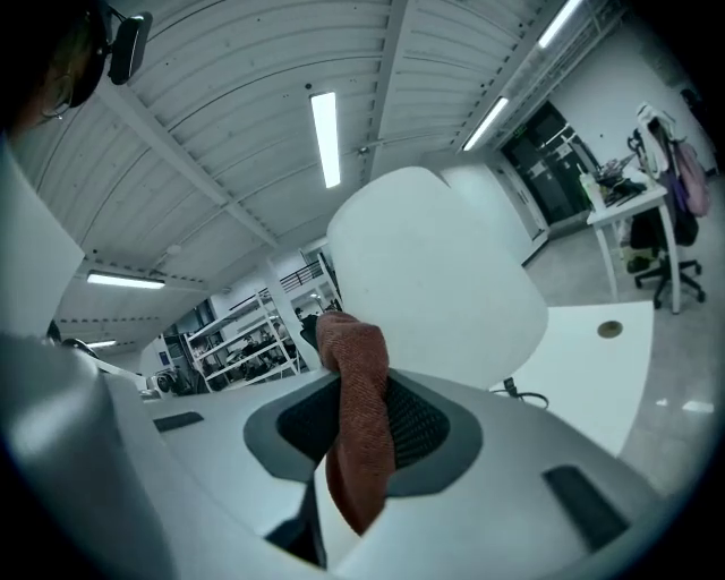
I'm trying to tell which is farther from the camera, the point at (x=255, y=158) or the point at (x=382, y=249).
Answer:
the point at (x=255, y=158)
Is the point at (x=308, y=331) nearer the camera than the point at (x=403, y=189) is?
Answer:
nope
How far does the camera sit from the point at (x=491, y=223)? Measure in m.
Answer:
2.63m
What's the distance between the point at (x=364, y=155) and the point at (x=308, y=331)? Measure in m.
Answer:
2.44m
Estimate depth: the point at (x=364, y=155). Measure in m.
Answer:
1.79m
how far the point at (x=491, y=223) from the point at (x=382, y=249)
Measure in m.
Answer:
3.59m
